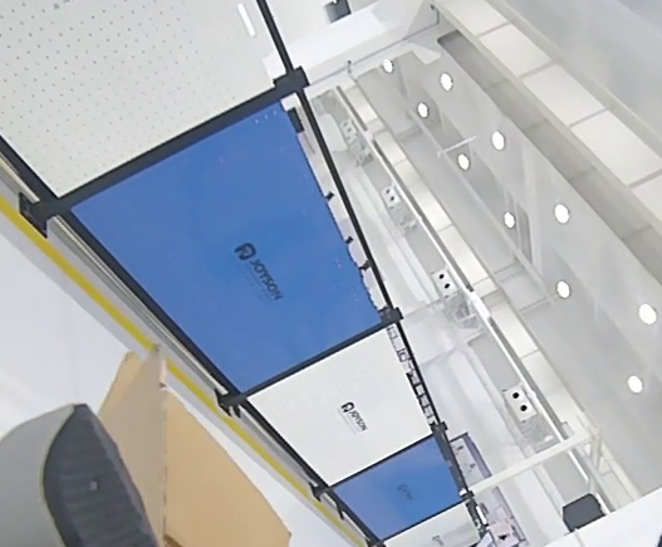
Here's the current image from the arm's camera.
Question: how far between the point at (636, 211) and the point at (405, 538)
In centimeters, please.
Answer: 616.4

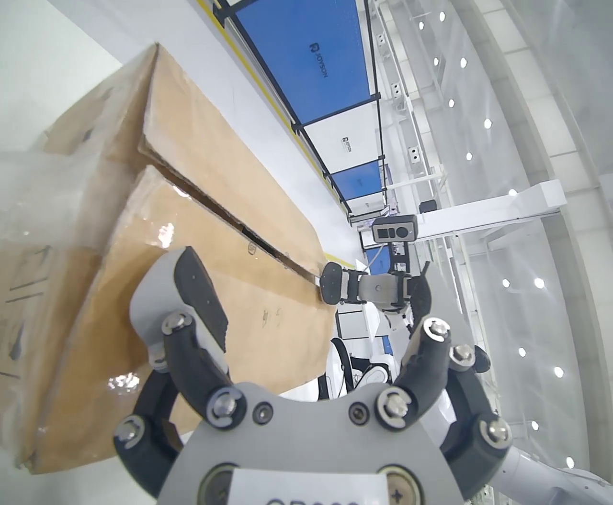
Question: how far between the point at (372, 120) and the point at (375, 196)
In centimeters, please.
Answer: 258.0

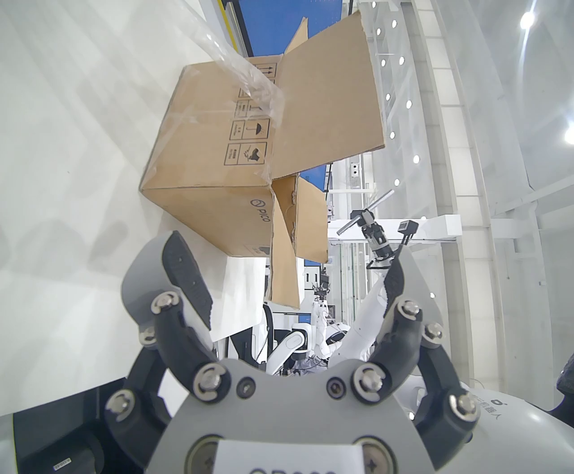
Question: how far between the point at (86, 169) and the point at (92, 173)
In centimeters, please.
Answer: 0.6

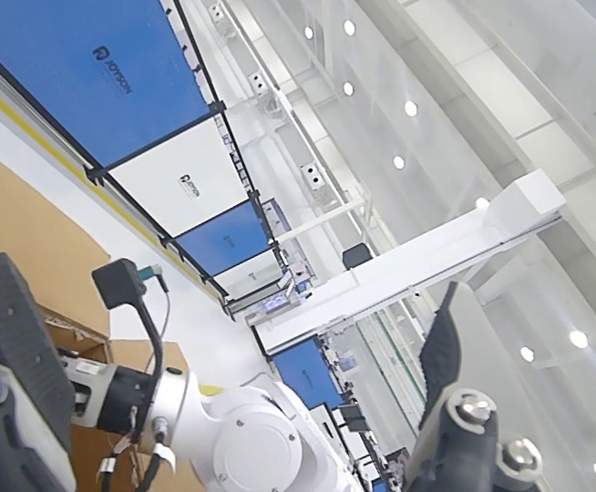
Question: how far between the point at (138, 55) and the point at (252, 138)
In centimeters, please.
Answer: 741.9

